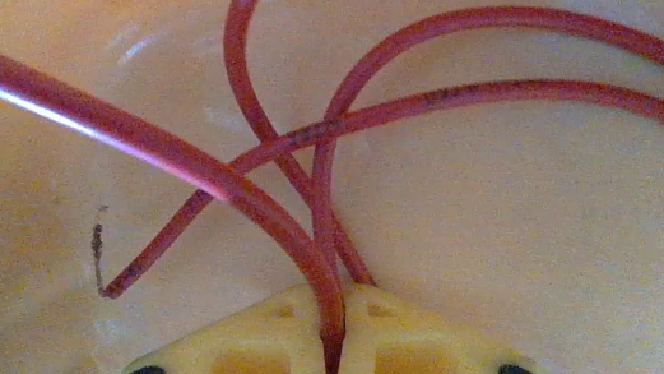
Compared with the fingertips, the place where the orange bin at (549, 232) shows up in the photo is higher.
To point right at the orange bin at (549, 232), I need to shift 3.9 centimetres to the right and 1.8 centimetres up.
